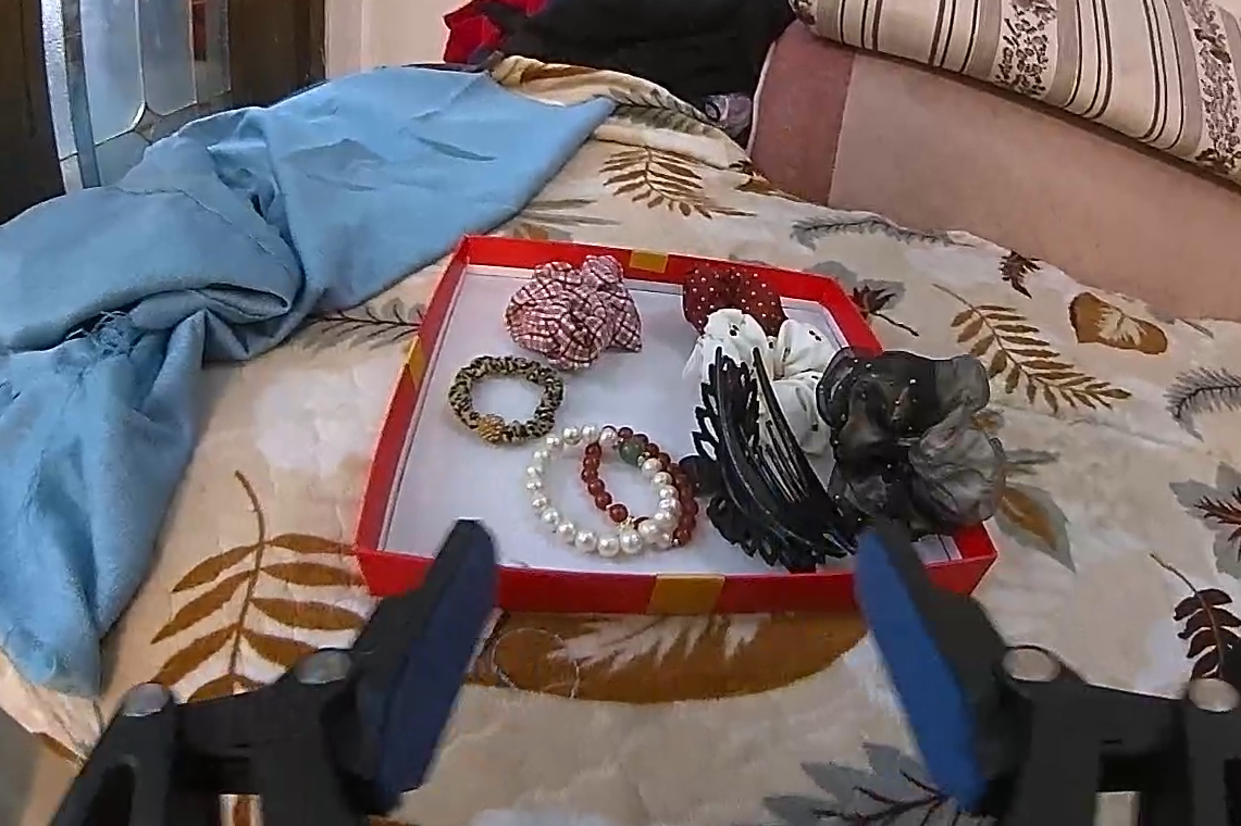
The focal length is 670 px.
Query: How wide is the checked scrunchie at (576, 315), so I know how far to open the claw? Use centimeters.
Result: 7.2cm
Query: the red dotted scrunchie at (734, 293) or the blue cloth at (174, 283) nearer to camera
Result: the blue cloth
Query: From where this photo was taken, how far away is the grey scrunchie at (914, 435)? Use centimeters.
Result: 26.2cm
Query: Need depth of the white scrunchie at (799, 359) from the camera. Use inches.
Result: 13.9in
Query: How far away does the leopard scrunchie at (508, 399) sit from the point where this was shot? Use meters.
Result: 0.326m
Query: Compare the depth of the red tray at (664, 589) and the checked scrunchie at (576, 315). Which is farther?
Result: the checked scrunchie
